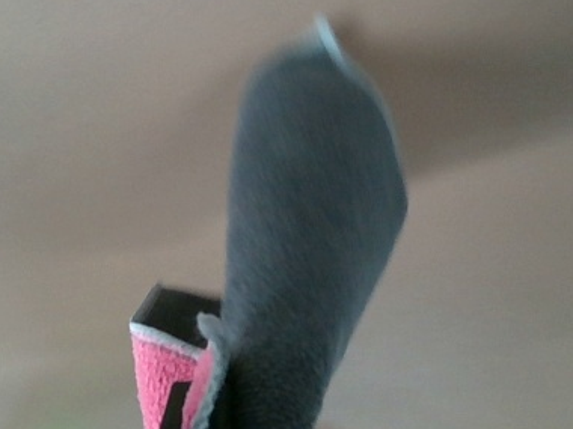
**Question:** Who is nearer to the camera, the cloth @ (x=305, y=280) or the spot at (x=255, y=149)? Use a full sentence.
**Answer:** Weighing the cloth @ (x=305, y=280) against the spot at (x=255, y=149) for camera distance, the nearer is the cloth @ (x=305, y=280).

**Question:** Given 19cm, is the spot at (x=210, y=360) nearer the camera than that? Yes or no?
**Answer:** yes

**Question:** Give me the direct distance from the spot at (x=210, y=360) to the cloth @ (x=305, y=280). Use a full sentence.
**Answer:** The distance separating the spot at (x=210, y=360) and the cloth @ (x=305, y=280) is roughly 4.0cm.

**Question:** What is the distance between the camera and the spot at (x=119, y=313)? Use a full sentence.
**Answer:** The spot at (x=119, y=313) has a depth from the camera of 52.4cm.

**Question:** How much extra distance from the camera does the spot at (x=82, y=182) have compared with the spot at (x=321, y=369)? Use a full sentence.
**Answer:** The additional distance from the camera to the spot at (x=82, y=182), beyond the spot at (x=321, y=369), is 28.3cm.

